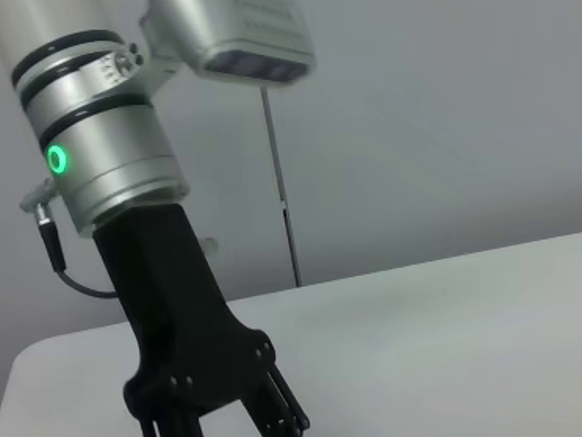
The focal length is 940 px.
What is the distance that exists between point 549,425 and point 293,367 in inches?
7.07

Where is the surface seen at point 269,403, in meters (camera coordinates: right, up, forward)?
(-0.010, -0.089, 0.461)

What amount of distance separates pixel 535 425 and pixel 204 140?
0.345 metres

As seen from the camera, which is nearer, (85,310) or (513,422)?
(513,422)

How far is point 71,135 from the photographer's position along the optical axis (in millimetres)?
433

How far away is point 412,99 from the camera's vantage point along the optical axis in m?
0.768

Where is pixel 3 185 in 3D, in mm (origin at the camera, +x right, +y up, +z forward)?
(-231, 27, 763)

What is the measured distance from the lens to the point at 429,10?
29.08 inches

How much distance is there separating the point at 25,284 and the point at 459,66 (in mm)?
402

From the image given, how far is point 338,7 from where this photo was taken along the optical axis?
2.397 ft

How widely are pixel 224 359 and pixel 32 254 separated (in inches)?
15.96

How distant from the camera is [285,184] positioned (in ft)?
2.590

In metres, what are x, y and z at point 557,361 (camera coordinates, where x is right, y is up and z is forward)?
(0.173, -0.092, 0.623)

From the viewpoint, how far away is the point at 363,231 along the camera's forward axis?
0.814 meters

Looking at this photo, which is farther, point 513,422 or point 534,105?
point 534,105

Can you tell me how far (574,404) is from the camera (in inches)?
22.90

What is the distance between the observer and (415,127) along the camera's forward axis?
0.779 meters

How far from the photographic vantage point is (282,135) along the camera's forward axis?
2.528ft

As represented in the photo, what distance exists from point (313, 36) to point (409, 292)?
212 millimetres

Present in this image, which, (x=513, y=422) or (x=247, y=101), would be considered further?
(x=247, y=101)

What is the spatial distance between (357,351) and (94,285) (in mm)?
256
